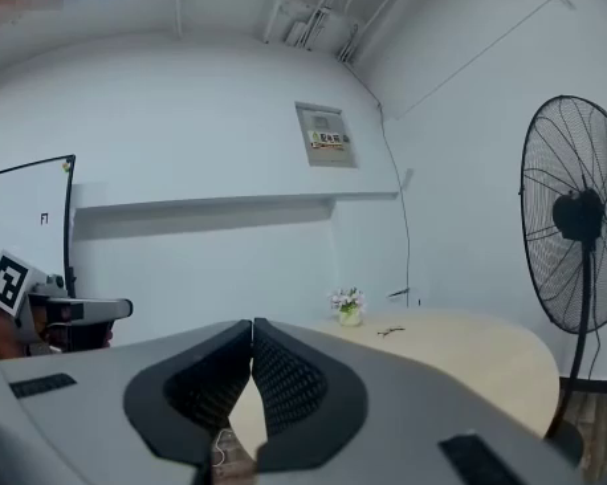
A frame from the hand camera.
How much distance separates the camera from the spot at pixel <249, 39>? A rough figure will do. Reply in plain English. The spot at pixel <249, 39> appears at a camera distance of 49 in.
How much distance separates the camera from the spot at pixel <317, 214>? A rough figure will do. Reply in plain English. The spot at pixel <317, 214> appears at a camera distance of 57 in.
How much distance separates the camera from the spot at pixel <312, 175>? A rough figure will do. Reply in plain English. The spot at pixel <312, 175> appears at a camera distance of 51 in.
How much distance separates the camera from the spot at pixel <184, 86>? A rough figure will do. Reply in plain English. The spot at pixel <184, 86> appears at a camera distance of 37 in.
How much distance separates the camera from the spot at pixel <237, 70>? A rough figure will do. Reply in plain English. The spot at pixel <237, 70> appears at a camera distance of 45 in.
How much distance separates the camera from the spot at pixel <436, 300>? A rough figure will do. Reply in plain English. The spot at pixel <436, 300> appears at a camera distance of 61 in.
